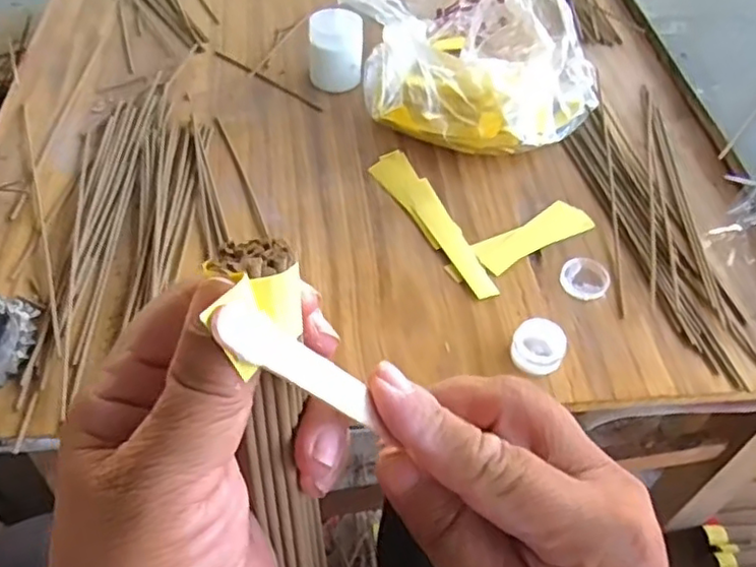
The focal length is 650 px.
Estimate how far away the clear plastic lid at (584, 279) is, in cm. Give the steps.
Opposite edges: (558, 279), (611, 279)
Real size ≈ 4.3 cm
Size in pixels = 611 - 558 = 53 px
Distance = focal length · real size / size in pixels = 650 · 4.3 / 53 = 52.7 cm
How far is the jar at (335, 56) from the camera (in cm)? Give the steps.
Opposite edges: (335, 7), (335, 94)
Real size ≈ 9.3 cm
Size in pixels = 94 - 7 = 87 px
Distance = focal length · real size / size in pixels = 650 · 9.3 / 87 = 69.5 cm
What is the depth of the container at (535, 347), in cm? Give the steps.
Opposite edges: (538, 317), (538, 376)
Real size ≈ 4.4 cm
Size in pixels = 376 - 317 = 59 px
Distance = focal length · real size / size in pixels = 650 · 4.4 / 59 = 48.5 cm
